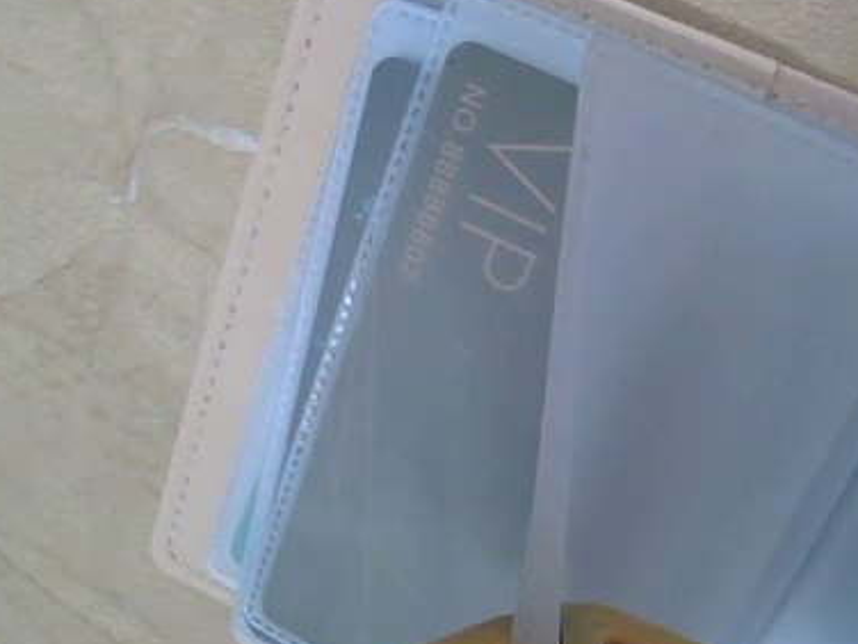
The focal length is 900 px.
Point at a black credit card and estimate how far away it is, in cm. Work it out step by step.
Position in the image: (400, 553)
Edges: (346, 333), (542, 394)
Apparent span = sqrt((542 - 346)^2 + (394 - 333)^2) = 205 px
Physical span ≈ 2.7 cm
Distance = focal length * physical span / apparent span = 900 * 2.7 / 205 = 11.9 cm
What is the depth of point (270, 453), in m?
0.135
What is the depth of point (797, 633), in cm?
11.6
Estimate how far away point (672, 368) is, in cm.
10.9
